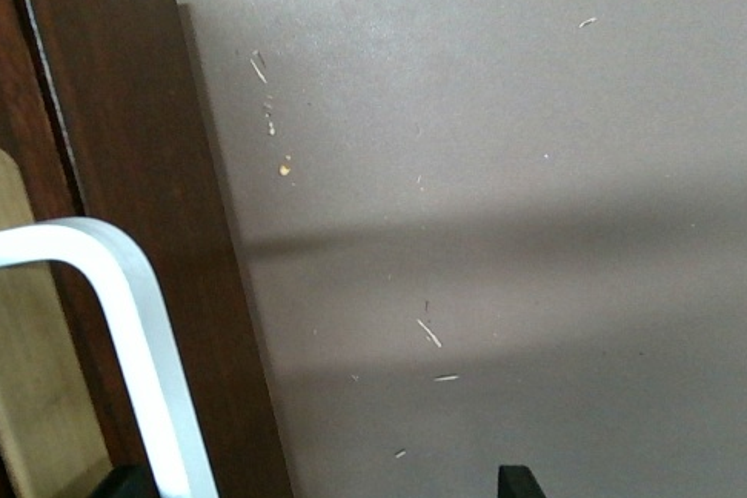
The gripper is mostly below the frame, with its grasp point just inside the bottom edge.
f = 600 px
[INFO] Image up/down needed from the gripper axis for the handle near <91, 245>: up
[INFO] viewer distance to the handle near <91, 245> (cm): 12
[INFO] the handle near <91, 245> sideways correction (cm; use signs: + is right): -4
